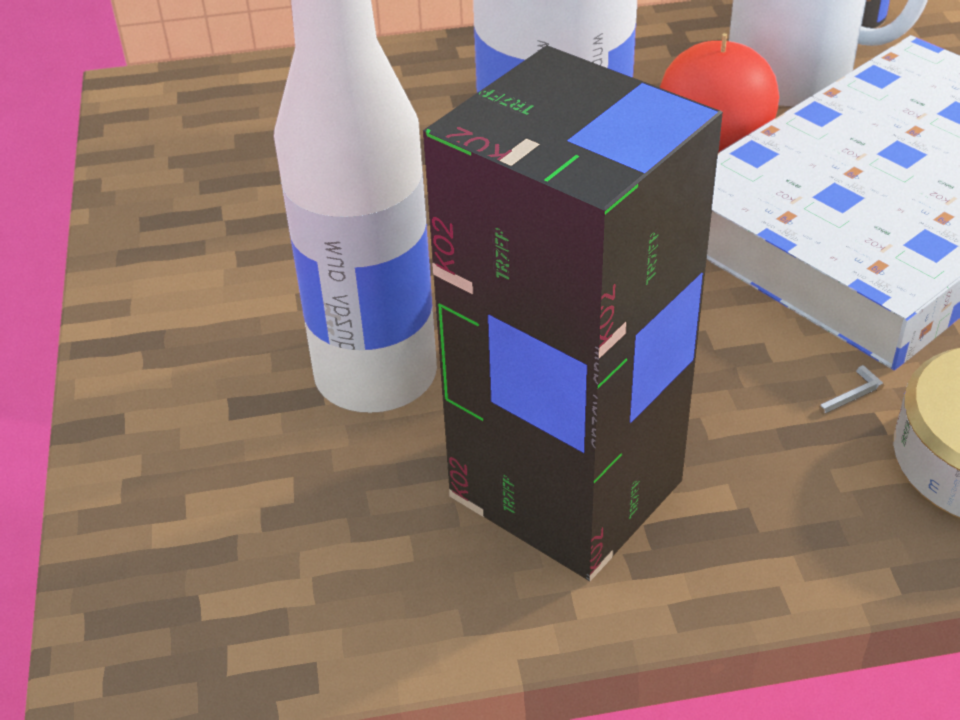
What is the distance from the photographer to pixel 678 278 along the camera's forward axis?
481 mm

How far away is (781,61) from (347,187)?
35.6 cm

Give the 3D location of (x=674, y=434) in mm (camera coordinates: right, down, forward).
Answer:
(81, 31, 548)

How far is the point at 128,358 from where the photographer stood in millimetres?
652

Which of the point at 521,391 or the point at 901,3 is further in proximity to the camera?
the point at 901,3

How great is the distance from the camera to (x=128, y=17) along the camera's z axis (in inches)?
44.09

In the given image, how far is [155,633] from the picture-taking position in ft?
1.745

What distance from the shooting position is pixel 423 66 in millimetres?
843

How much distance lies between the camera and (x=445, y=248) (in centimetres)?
47.7

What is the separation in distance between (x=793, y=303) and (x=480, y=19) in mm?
223

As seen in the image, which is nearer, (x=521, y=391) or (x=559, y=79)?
(x=559, y=79)

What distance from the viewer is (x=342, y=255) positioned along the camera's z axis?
0.554 m

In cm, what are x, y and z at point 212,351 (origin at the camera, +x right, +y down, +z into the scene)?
(-13.3, -0.4, 65.3)

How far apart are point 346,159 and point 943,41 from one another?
49.3 centimetres

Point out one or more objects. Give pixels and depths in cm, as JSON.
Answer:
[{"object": "hex key", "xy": [854, 393], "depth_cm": 61.1}]

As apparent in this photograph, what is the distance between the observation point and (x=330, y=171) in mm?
525

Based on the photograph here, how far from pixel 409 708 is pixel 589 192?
8.47 inches

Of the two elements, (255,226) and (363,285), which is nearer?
(363,285)
